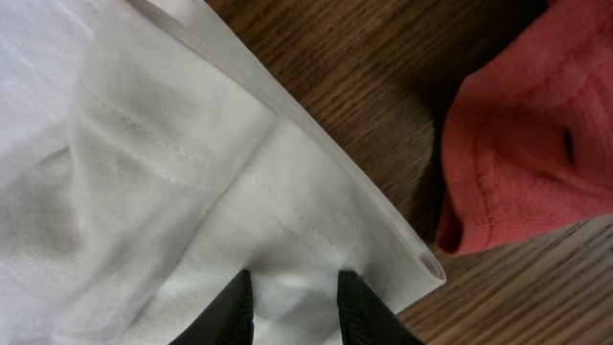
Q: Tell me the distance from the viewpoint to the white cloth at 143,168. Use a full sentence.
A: The white cloth at 143,168 is at a depth of 3.5 inches.
